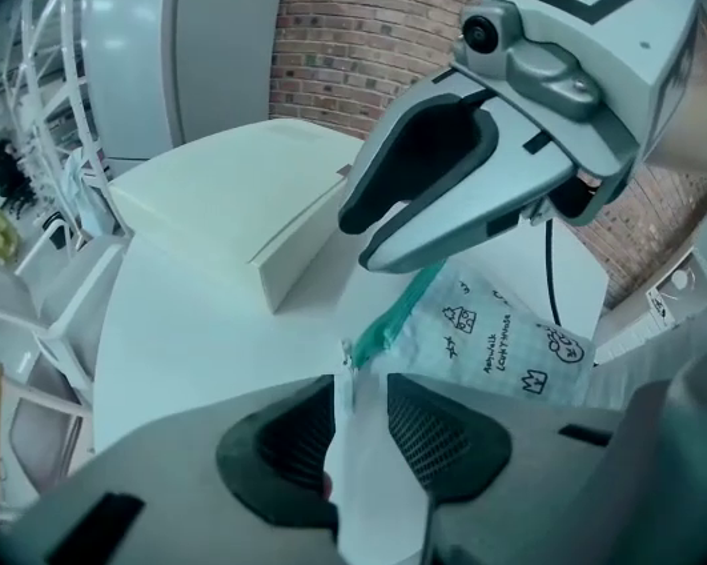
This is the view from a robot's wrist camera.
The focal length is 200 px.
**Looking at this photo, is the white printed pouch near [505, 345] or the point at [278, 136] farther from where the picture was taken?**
The point at [278, 136], it's more distant.

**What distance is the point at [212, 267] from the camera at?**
About 14.5 cm from the camera.

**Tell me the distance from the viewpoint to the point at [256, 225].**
I'd estimate 12.7 cm.

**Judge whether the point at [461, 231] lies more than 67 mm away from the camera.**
yes

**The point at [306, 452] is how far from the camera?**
5.3 cm from the camera.

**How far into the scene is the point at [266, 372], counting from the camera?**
Maybe 12.9 cm.

